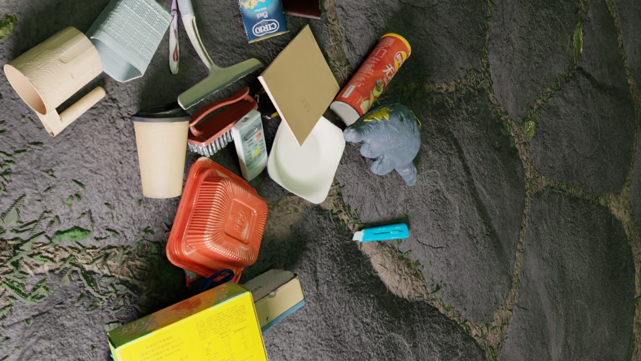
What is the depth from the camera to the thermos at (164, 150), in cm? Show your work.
Opposite edges: (158, 105), (171, 198)
Actual span across the view ~ 14.5 cm
Span in pixels = sqrt((171 - 158)**2 + (198 - 105)**2) = 94 px
Focal length ~ 550 px
Depth = focal length * actual span / span in pixels = 550 * 14.5 / 94 = 84.8 cm
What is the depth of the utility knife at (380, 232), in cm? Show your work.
Opposite edges: (353, 236), (408, 230)
Actual span across the view ~ 12.0 cm
Span in pixels = sqrt((408 - 353)**2 + (236 - 230)**2) = 55 px
Depth = focal length * actual span / span in pixels = 550 * 12.0 / 55 = 120.0 cm
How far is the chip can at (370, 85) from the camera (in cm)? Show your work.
Opposite edges: (403, 37), (341, 119)
Actual span across the view ~ 21.1 cm
Span in pixels = sqrt((403 - 341)**2 + (119 - 37)**2) = 103 px
Depth = focal length * actual span / span in pixels = 550 * 21.1 / 103 = 112.7 cm
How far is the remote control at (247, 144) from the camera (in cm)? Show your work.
Opposite edges: (244, 115), (255, 177)
Actual span across the view ~ 10.8 cm
Span in pixels = sqrt((255 - 244)**2 + (177 - 115)**2) = 63 px
Depth = focal length * actual span / span in pixels = 550 * 10.8 / 63 = 94.3 cm
